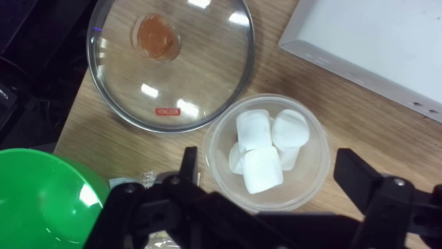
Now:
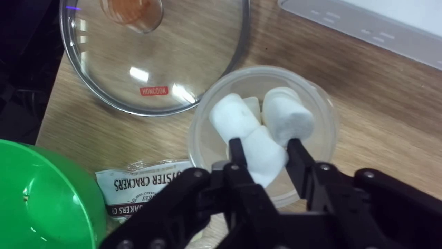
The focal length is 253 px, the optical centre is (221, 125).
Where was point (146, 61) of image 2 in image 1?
[161, 84]
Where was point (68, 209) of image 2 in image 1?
[81, 211]
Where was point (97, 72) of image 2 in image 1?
[116, 90]
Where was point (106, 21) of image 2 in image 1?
[127, 47]
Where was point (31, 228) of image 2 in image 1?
[46, 229]
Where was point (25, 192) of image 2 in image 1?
[40, 195]
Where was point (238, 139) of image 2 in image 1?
moved
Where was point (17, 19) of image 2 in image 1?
[43, 37]
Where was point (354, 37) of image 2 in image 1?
[340, 76]
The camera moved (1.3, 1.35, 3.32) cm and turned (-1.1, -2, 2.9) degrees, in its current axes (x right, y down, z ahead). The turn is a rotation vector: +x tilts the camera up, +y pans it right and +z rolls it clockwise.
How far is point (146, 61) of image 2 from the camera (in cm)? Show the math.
Match in image 1: (161, 84)
Lens distortion: small
Corrected for the turn = (161, 84) rotated by (1.1, 2, -2.9) degrees = (168, 82)
Parallax in x = 168 - 146 = 22 px
Pixels from centre = 168 - 221 = -53 px
Depth = (focal length * move right - pixels from centre * move ahead) / parallax = (253 * 1.3 - (-53) * 3.32) / 22 = (328.9 - (-175.96)) / 22 = 504.86 / 22 = 22.9 cm
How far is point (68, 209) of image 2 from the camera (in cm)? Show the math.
Match in image 1: (81, 211)
Lens distortion: small
Corrected for the turn = (81, 211) rotated by (1.1, 2, -2.9) degrees = (97, 211)
Parallax in x = 97 - 68 = 29 px
Pixels from centre = 97 - 221 = -124 px
Depth = (focal length * move right - pixels from centre * move ahead) / parallax = (253 * 1.3 - (-124) * 3.32) / 29 = (328.9 - (-411.68)) / 29 = 740.58 / 29 = 25.5 cm
